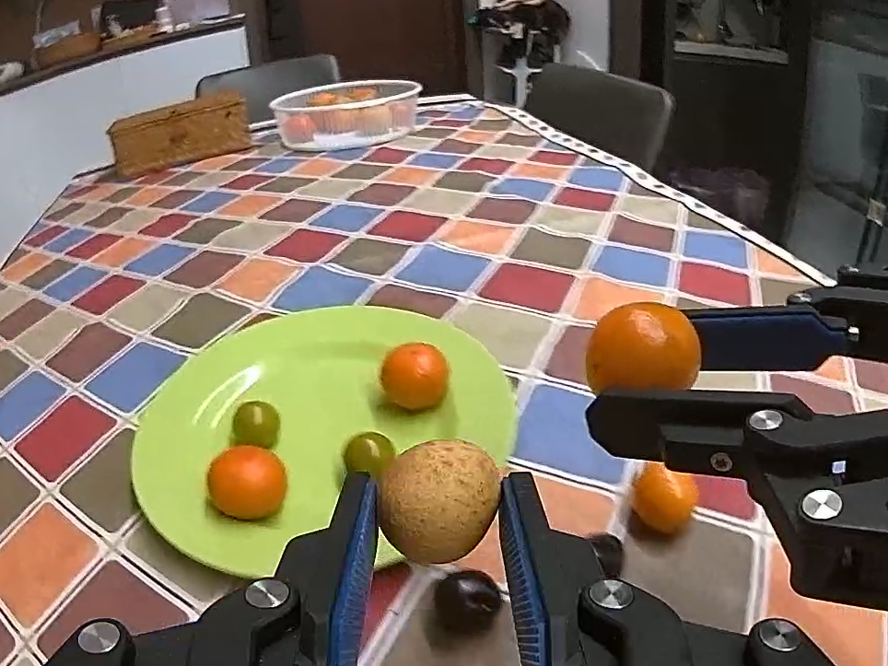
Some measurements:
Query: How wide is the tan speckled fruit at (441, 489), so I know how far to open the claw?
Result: 2.5 cm.
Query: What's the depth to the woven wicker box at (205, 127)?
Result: 87.0 cm.
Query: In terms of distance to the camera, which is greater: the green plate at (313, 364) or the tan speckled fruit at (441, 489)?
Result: The green plate.
